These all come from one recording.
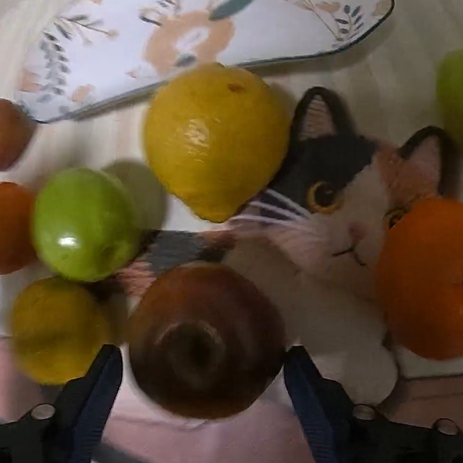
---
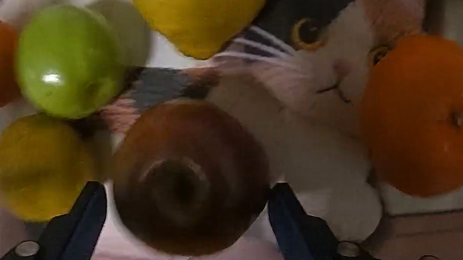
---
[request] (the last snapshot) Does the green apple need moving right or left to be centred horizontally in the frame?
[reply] right
